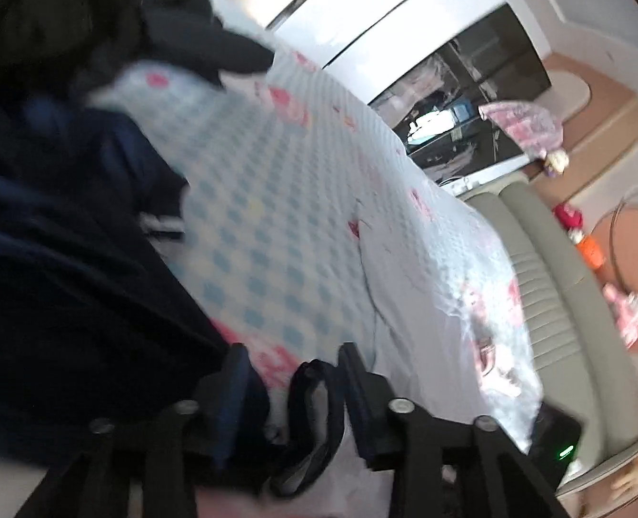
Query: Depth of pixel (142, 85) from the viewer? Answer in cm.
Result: Maybe 21.6cm.
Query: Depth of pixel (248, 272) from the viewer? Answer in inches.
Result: Looks like 7.6in.
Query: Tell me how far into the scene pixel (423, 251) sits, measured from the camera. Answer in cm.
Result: Somewhere near 60.6cm.
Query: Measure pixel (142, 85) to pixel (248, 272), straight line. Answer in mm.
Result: About 224mm apart.
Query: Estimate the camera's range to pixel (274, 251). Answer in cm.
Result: Looks like 22.7cm.
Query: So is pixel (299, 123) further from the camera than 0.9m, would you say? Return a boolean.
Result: False
